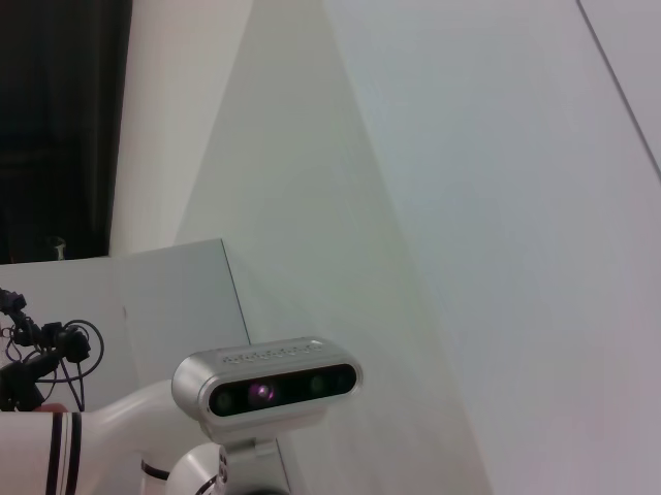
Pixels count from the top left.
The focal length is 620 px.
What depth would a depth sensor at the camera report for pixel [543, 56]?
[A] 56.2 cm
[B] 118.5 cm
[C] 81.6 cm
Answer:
[A]
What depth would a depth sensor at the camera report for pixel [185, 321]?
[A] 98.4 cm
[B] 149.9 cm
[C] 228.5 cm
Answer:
[B]
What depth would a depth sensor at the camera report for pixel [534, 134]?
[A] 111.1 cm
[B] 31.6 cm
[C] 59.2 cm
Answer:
[C]
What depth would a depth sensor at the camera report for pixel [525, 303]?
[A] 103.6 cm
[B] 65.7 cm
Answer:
[B]
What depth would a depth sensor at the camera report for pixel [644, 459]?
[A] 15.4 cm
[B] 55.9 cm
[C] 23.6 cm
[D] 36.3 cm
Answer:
[B]
